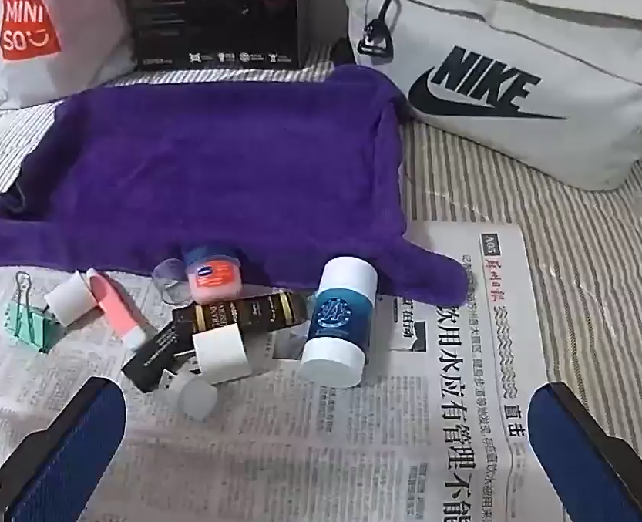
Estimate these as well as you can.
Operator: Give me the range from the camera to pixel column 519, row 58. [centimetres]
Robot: ~34.5 cm
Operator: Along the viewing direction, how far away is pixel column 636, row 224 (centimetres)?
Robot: ~36.2 cm
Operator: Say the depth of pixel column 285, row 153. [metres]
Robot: ~0.414 m
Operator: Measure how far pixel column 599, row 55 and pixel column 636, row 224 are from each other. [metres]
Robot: ~0.156 m
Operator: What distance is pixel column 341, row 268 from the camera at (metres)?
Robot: ~0.295 m
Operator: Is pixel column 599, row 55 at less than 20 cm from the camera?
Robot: no
